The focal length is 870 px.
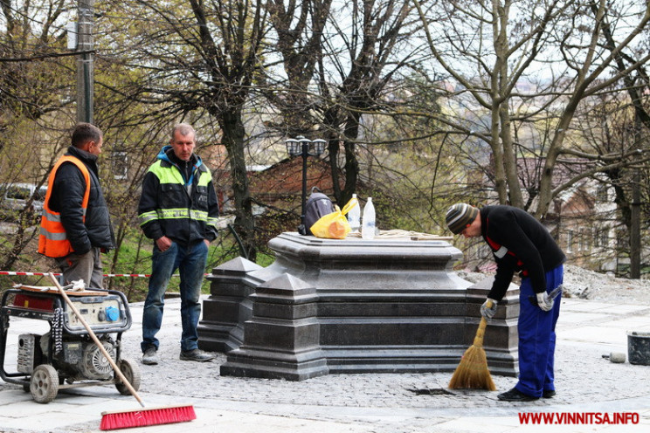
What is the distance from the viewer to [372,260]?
6.99 metres

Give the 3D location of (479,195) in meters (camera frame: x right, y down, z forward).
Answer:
(3.79, -0.50, 21.33)

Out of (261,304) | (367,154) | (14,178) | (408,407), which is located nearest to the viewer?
(408,407)

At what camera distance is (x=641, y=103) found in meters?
20.3

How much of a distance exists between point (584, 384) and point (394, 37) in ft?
40.6

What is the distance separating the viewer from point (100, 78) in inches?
725

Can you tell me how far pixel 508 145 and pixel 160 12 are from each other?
22.9 feet

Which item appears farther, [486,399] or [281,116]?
[281,116]

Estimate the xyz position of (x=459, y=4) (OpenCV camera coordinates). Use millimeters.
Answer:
(2365, -3736, 15297)

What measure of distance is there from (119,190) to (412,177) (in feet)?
37.6

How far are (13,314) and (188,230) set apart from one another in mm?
1693

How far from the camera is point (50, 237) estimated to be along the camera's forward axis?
20.0 ft

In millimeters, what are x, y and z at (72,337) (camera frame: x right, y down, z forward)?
(-1653, 791, 5668)

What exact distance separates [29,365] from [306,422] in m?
1.99

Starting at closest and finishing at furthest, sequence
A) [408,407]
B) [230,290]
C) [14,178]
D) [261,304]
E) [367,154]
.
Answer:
[408,407] → [261,304] → [230,290] → [14,178] → [367,154]

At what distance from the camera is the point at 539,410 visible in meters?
5.47

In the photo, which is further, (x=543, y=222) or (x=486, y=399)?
(x=543, y=222)

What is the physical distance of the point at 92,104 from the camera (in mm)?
11844

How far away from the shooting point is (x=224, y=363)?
6918 millimetres

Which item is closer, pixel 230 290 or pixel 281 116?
pixel 230 290

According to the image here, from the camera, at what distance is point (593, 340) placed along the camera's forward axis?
9.35 metres

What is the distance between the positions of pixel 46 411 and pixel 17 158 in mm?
12428

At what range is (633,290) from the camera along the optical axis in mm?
14773
